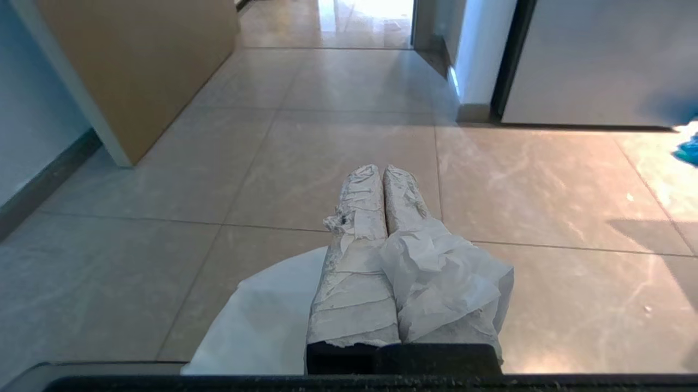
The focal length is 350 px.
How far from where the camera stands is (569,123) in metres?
1.245

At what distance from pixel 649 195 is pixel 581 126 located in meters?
0.355

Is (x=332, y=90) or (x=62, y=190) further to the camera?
(x=332, y=90)

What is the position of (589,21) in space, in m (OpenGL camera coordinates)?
(0.702, 0.516, -1.017)

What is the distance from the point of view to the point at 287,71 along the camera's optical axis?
1690 millimetres

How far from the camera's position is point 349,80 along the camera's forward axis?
160.1 centimetres

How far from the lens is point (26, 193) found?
1.053 metres

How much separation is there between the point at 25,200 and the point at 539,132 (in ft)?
5.507

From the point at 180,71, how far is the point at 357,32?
1045 mm

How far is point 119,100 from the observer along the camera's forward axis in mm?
1117

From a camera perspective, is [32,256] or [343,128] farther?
[343,128]

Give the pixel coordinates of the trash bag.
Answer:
(262, 321)

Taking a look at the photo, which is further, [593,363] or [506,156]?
[506,156]

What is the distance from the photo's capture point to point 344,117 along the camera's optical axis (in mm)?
1374

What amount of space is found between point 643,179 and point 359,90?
105.8 cm

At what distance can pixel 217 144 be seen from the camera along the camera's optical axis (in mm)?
1284

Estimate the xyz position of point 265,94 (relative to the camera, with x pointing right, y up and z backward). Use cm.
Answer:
(-36.0, 45.1, -153.6)

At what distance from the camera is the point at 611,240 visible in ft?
2.978
